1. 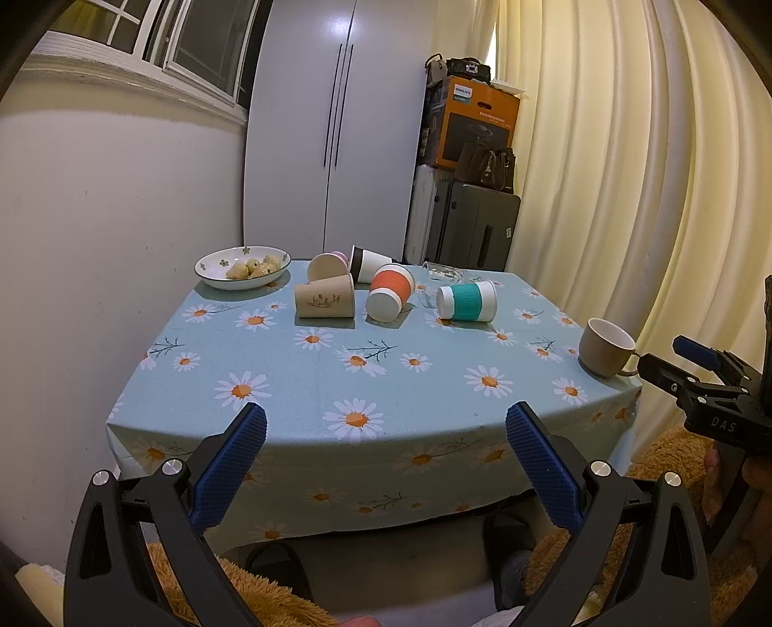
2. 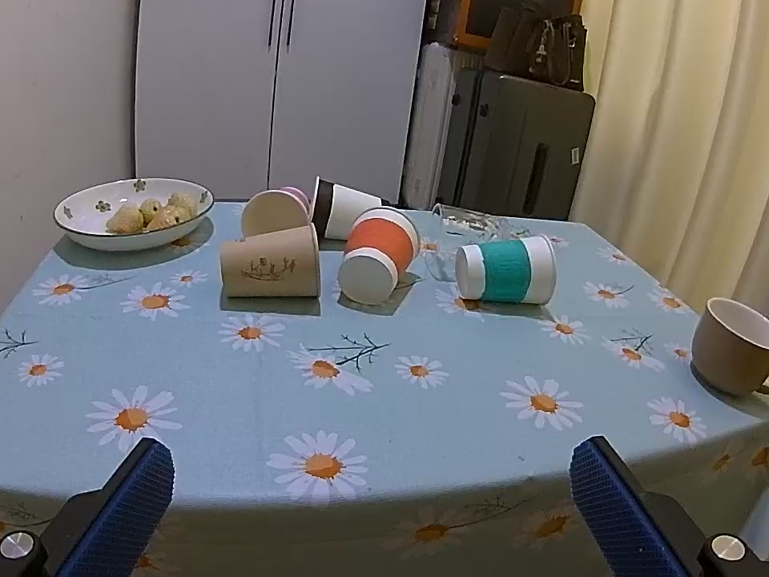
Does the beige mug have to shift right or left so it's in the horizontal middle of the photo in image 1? left
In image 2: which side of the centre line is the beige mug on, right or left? right
